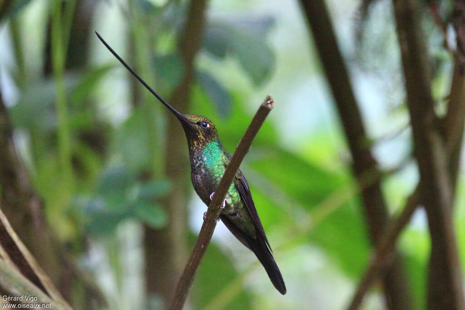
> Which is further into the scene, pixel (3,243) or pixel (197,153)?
pixel (197,153)
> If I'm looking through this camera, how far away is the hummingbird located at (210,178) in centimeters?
55.8
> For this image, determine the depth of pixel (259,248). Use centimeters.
55.0
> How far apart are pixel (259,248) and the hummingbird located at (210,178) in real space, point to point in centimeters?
5.8
